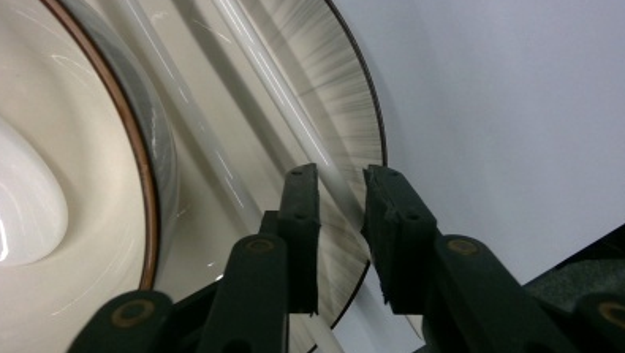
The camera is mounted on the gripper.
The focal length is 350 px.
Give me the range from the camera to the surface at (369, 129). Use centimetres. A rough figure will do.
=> about 10 cm
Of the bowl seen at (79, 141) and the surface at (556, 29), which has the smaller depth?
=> the bowl seen at (79, 141)
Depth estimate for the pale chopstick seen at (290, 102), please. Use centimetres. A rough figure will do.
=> about 9 cm
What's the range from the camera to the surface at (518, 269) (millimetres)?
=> about 175 mm
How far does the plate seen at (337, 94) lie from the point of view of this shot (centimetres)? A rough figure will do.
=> about 10 cm
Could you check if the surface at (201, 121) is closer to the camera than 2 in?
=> no
